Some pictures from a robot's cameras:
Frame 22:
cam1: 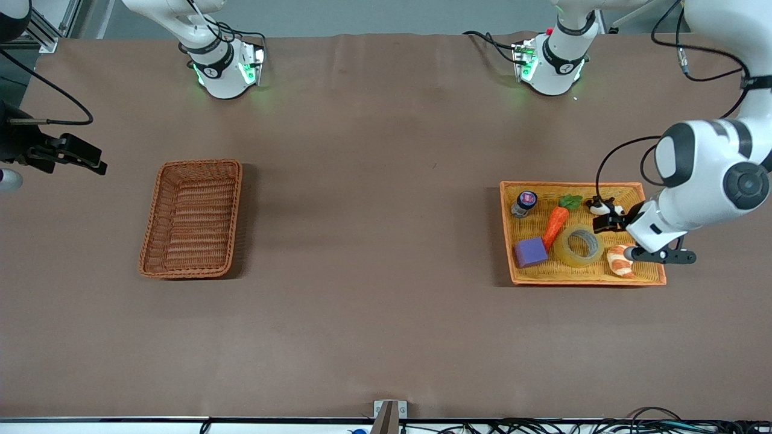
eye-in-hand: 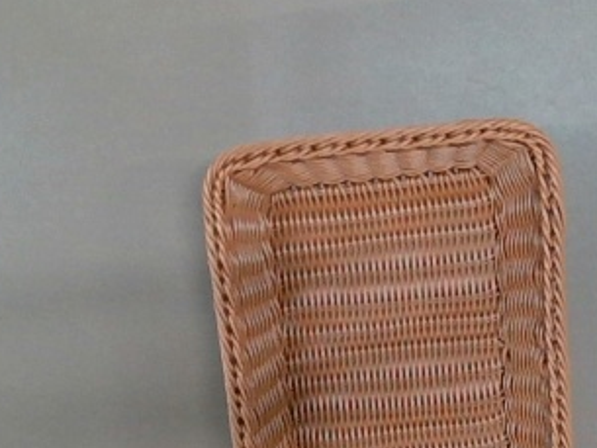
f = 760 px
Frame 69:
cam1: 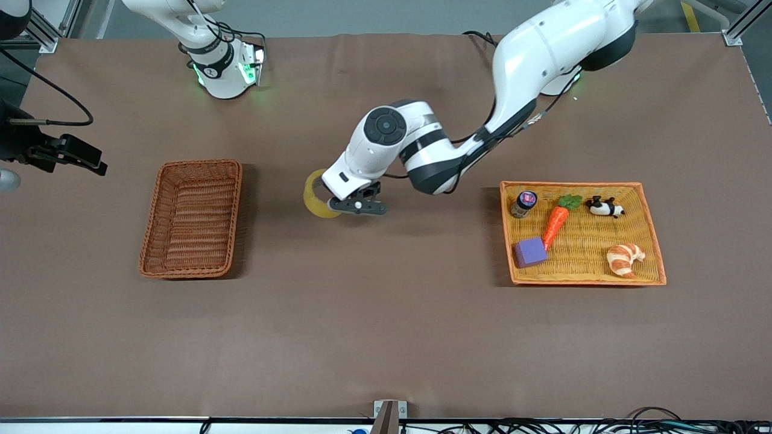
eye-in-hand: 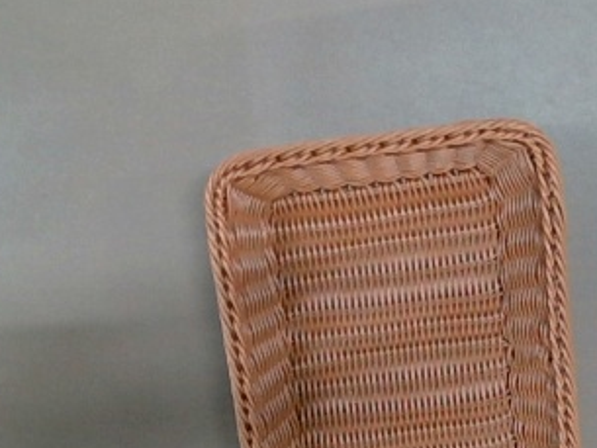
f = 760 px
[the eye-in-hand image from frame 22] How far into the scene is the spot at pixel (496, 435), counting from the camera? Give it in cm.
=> I'd estimate 58.0 centimetres.
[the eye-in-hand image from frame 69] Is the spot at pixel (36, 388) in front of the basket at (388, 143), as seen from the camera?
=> no
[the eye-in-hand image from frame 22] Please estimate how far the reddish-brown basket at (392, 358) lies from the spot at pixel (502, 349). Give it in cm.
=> About 8.6 centimetres.
